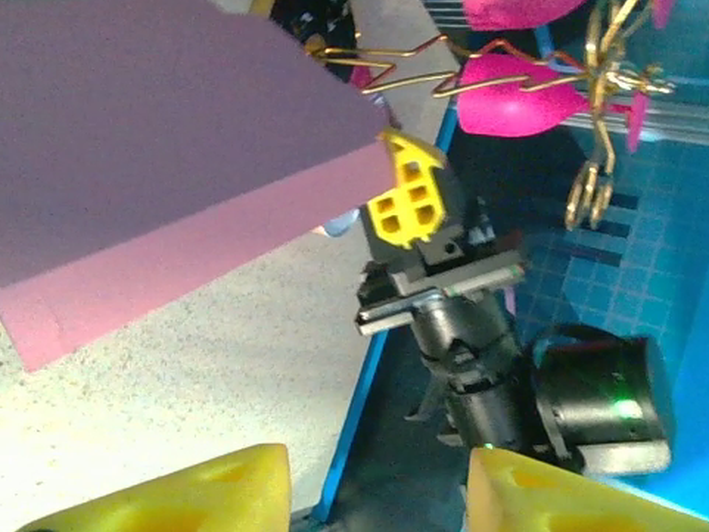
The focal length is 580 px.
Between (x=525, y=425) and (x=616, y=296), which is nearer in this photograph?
(x=525, y=425)

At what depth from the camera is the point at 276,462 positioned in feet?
0.269

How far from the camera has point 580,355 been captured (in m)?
0.310

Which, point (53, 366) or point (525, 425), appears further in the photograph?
point (53, 366)

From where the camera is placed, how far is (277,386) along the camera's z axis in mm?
688

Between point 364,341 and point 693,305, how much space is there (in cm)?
45.5

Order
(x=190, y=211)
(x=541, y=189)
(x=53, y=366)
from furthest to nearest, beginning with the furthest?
(x=541, y=189) > (x=53, y=366) > (x=190, y=211)

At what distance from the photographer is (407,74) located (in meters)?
0.765

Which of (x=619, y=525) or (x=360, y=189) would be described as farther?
(x=360, y=189)

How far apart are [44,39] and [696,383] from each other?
793mm

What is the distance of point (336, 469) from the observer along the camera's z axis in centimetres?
91.8

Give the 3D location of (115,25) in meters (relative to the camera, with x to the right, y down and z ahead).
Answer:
(-0.130, -0.131, 0.315)

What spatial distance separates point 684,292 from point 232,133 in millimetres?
714

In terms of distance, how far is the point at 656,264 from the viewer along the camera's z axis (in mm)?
781

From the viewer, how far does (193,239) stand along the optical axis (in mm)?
216

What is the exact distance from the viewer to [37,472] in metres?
0.437

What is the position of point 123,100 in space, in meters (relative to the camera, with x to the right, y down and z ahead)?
(-0.103, -0.074, 0.258)

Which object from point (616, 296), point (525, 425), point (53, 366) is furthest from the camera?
point (616, 296)

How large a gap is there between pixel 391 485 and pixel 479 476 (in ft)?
2.838

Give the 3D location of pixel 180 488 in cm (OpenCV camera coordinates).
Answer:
(-2.2, 2.9, 7.4)

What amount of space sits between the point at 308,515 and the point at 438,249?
70.6cm

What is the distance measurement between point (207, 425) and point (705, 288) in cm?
65.4

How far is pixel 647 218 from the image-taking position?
79.8 cm
